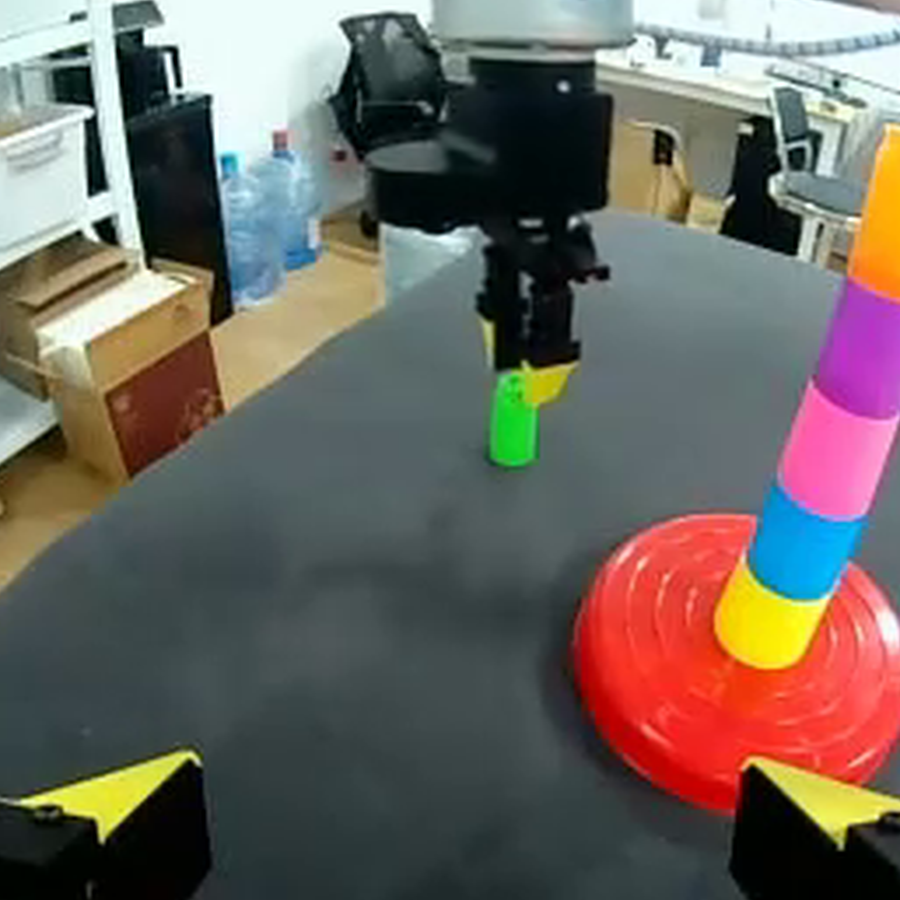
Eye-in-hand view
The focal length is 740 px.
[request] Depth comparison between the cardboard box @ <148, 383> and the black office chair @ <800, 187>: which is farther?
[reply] black office chair
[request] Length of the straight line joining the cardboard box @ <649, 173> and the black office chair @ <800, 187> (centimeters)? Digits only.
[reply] 69.5
